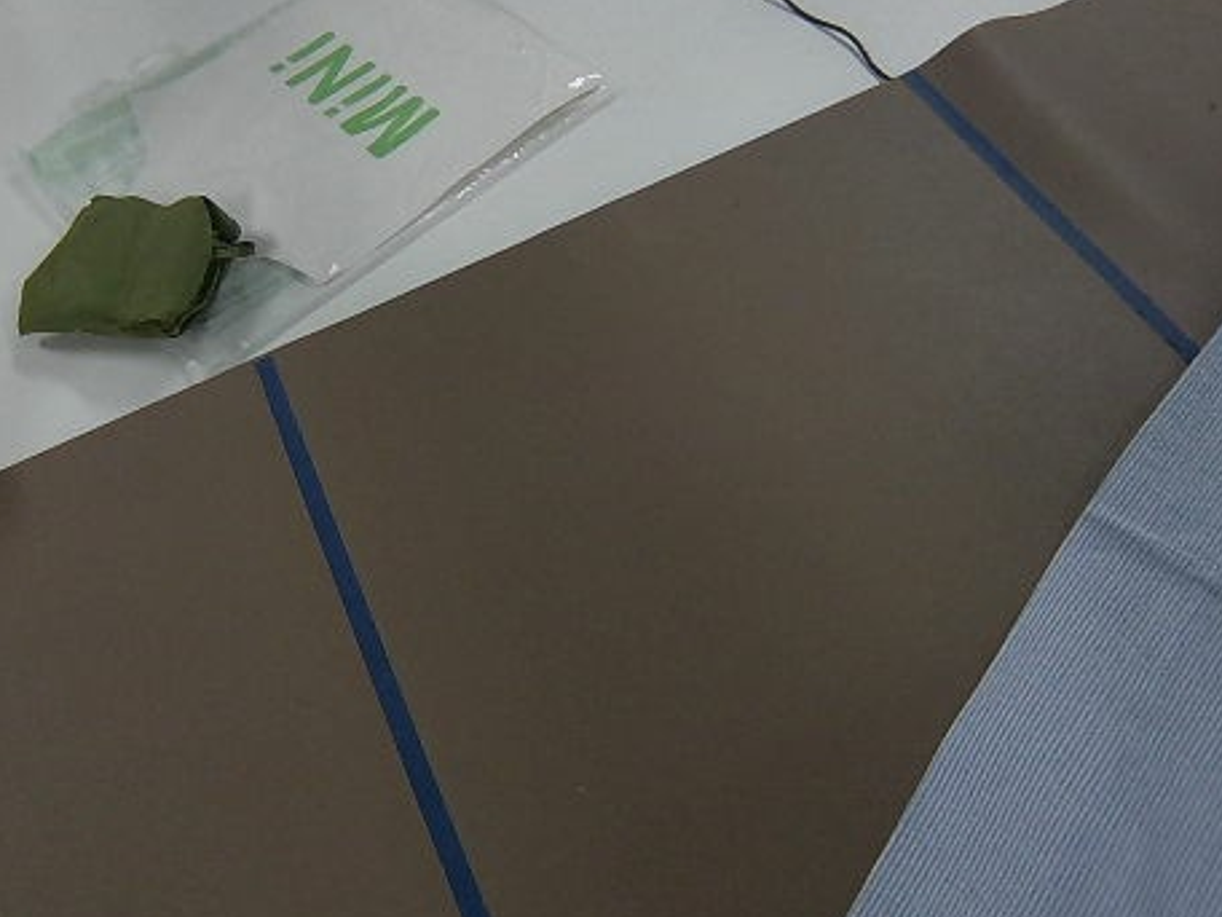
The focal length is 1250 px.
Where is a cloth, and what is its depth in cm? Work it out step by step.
Location: (135, 269)
Opposite edges: (38, 266), (226, 266)
Apparent span = 226 - 38 = 188 px
Physical span: about 12.3 cm
Depth = focal length * physical span / apparent span = 1250 * 12.3 / 188 = 81.8 cm
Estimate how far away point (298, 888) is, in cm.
49.9
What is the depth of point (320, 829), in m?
0.511
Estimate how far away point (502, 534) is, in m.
0.581
